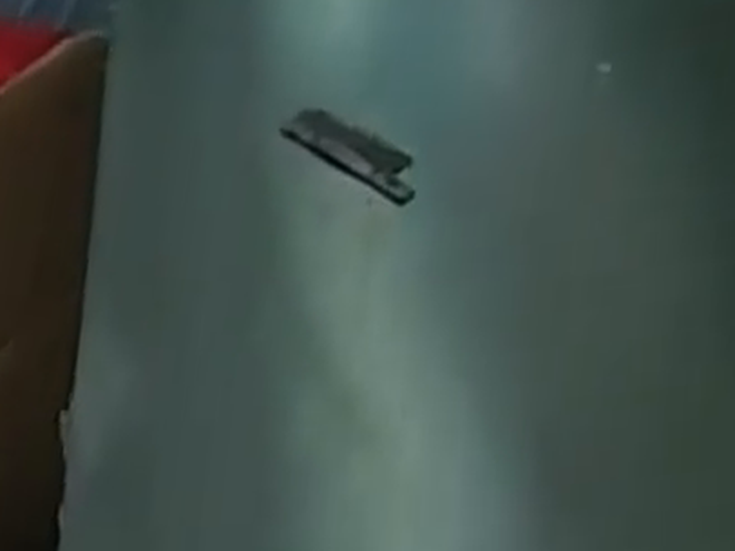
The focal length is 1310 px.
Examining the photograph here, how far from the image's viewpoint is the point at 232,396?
31.5 centimetres

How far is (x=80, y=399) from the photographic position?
0.312 metres

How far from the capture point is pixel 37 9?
957 millimetres

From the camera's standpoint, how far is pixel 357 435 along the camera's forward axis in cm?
31.6

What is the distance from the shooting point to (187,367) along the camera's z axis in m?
0.316

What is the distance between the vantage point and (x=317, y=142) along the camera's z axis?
382 millimetres

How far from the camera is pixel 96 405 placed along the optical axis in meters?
0.312

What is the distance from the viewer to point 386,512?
0.977 feet
